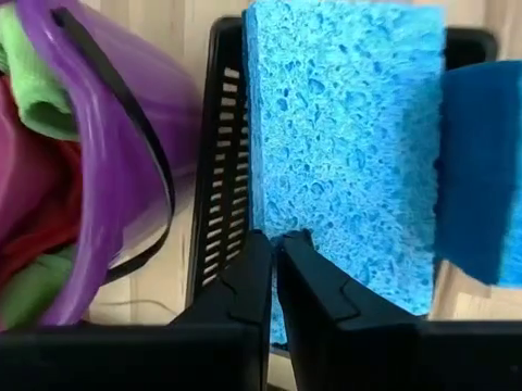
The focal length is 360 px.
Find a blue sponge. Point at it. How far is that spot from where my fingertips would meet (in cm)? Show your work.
Where the fingertips would meet: at (280, 253), depth ≈ 10.9 cm
Blue sponge: at (346, 61), depth ≈ 10.9 cm
Ahead = object depth − fingertip depth = 10.9 − 10.9 = 0.0 cm
Right of the fingertips ≈ 2.0 cm
Down from the fingertips ≈ -5.9 cm
Straight-line distance = √(ahead² + right² + down²) = √(0.0² + 2.0² + (-5.9)²) = 6.2 cm
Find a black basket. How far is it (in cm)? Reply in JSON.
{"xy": [222, 190], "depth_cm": 19.0}
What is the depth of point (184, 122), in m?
0.17
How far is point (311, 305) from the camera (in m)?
0.07
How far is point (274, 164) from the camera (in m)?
0.11
